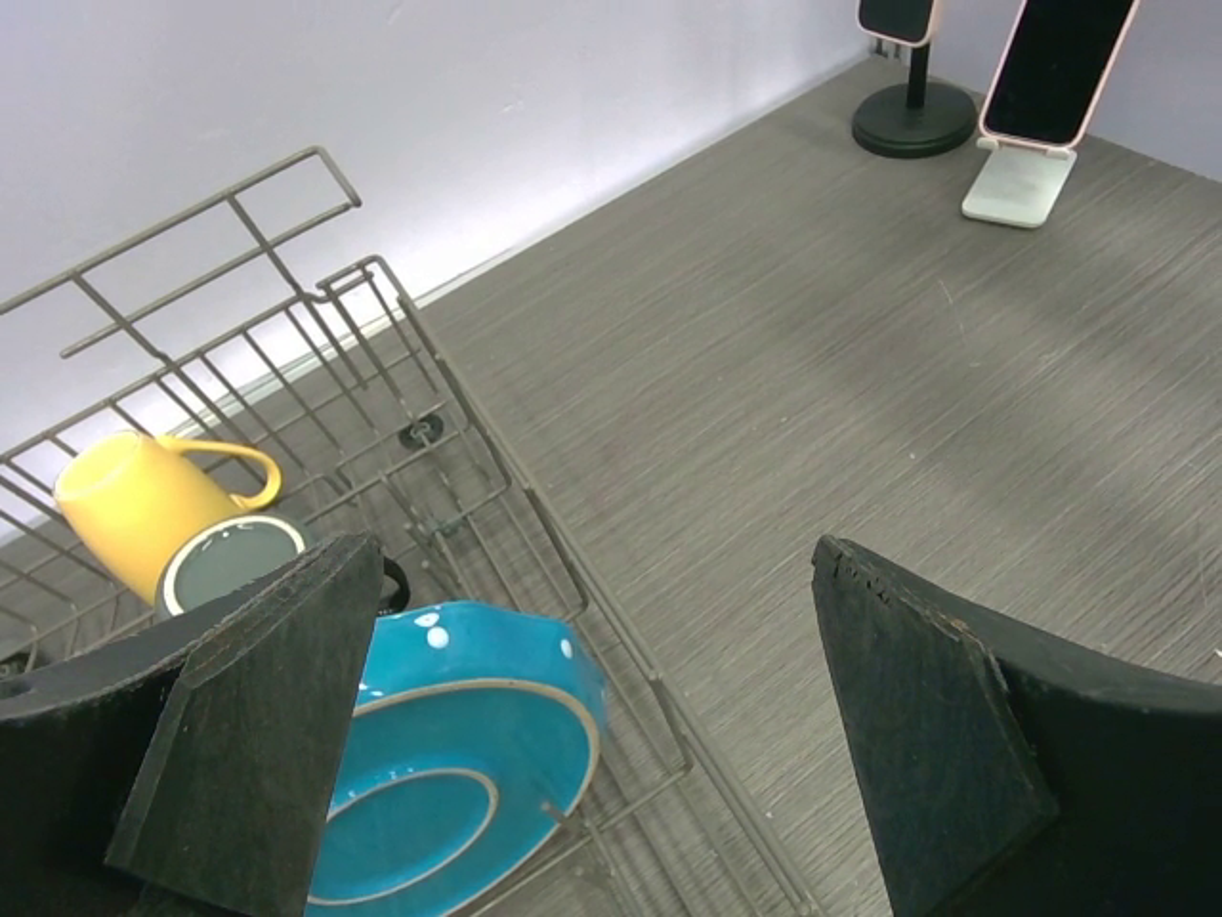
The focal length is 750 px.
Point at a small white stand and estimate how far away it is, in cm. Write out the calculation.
Position in the image: (1020, 182)
Edge pixels: (978, 176), (1060, 191)
Size in the image = √((1060 - 978)² + (191 - 176)²) = 83 px
Real size ≈ 6.6 cm
Depth = focal length · real size / size in the image = 750 · 6.6 / 83 = 59.6 cm
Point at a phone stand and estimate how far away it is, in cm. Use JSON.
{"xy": [923, 119], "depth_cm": 69.7}
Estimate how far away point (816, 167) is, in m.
0.71
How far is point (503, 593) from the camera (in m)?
0.50
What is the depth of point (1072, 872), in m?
0.07
